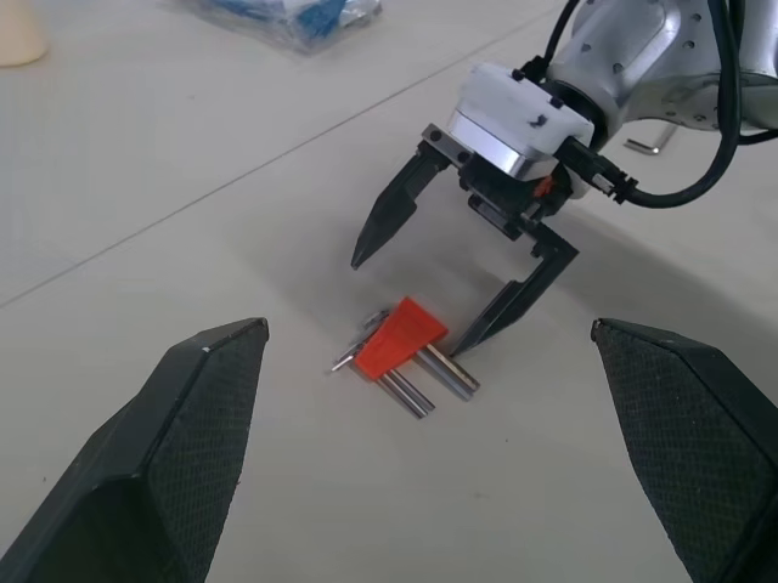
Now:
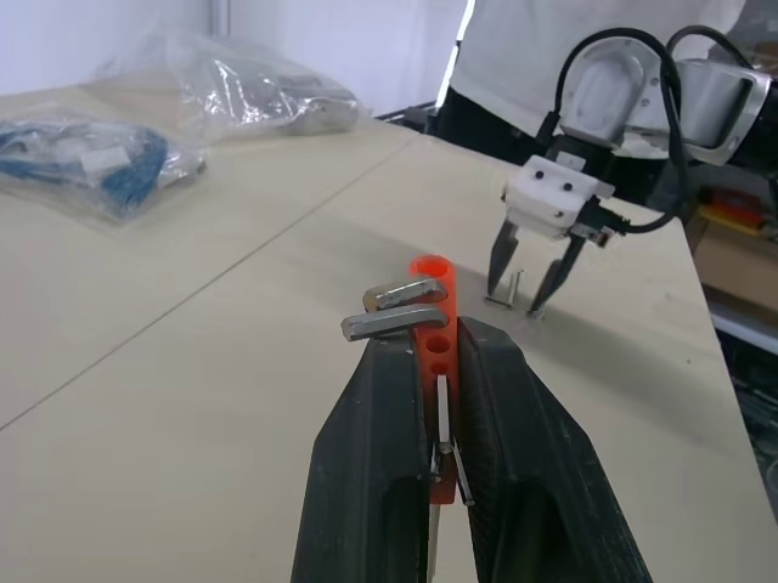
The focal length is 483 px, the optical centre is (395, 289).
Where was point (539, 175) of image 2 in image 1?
moved
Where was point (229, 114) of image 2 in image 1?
out of view
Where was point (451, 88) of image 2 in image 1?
out of view
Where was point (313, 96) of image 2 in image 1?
out of view
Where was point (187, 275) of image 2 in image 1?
[358, 98]
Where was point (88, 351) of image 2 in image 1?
[281, 145]
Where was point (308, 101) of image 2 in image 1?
out of view
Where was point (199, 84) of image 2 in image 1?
out of view
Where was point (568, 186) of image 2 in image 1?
moved
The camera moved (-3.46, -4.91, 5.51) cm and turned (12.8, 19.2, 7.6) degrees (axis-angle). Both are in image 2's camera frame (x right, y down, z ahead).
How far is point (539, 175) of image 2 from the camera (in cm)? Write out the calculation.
Same point in image 1: it moved, so can't triangulate
Depth by eye ≈ 33.2 cm
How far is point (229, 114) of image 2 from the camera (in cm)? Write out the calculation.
Same point in image 1: out of view, so can't triangulate
Depth by eye ≈ 59.0 cm
